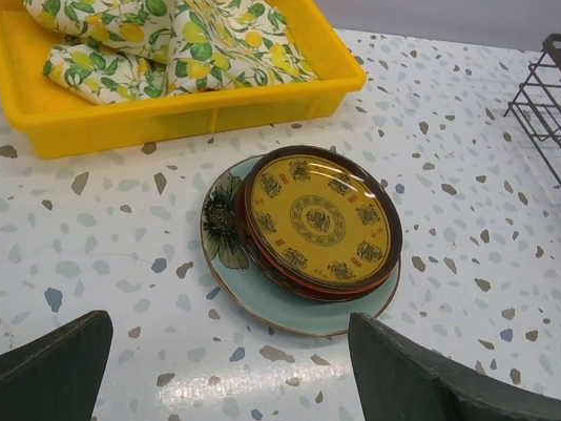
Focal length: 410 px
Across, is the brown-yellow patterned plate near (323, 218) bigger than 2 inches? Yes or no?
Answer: Yes.
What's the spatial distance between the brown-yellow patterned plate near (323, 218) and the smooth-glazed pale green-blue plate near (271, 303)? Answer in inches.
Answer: 3.6
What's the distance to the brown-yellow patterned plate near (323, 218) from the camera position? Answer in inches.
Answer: 14.7
